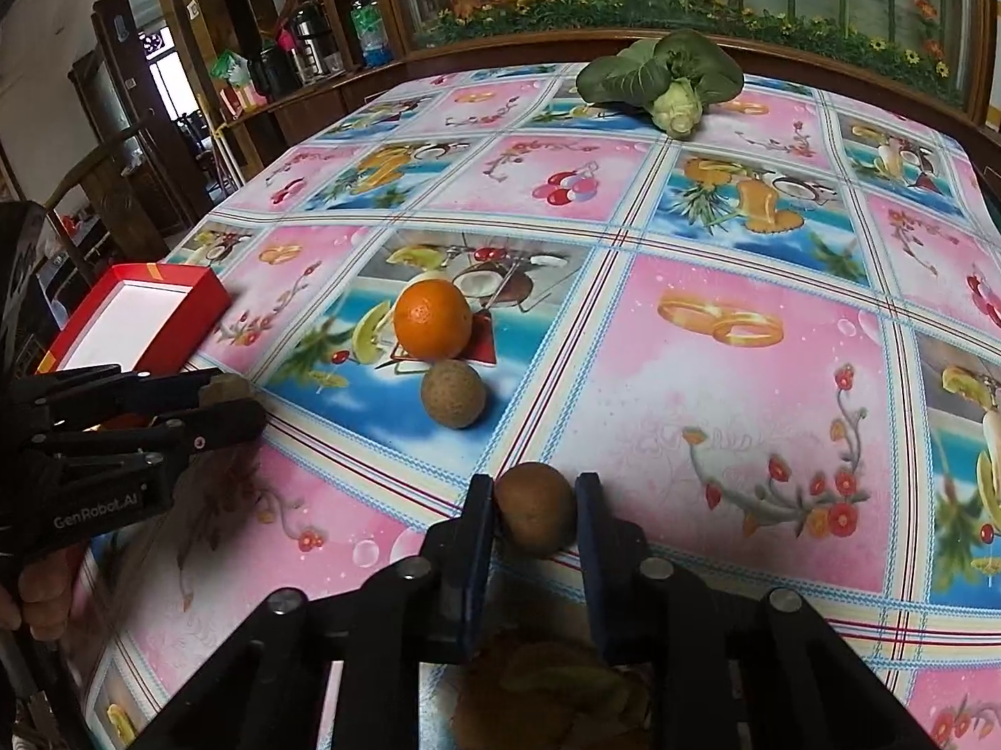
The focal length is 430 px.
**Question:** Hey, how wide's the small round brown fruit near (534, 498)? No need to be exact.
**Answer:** 2 centimeters.

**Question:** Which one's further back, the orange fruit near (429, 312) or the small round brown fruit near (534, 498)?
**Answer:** The orange fruit.

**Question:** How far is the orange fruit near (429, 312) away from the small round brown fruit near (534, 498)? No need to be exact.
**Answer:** 8 centimeters.

